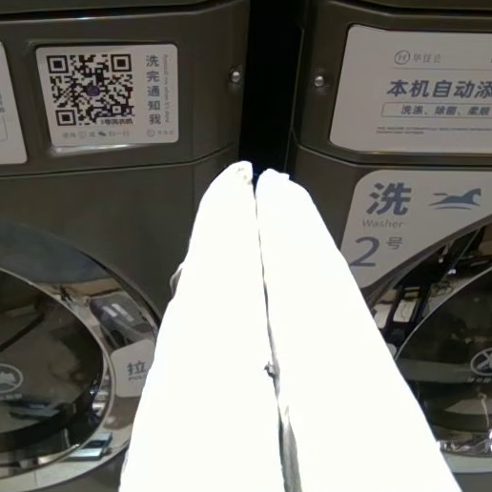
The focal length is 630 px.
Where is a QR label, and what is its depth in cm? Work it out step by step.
Position in the image: (109, 87)
Endpoints: (44, 97), (178, 92)
Apparent size = √((178 - 44)² + (97 - 92)²) = 134 px
Physical size ≈ 10.0 cm
Distance = focal length × physical size / apparent size = 630 × 10.0 / 134 = 47.0 cm
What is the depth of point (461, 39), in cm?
45.2
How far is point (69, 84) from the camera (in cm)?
46.6
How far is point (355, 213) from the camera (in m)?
0.57
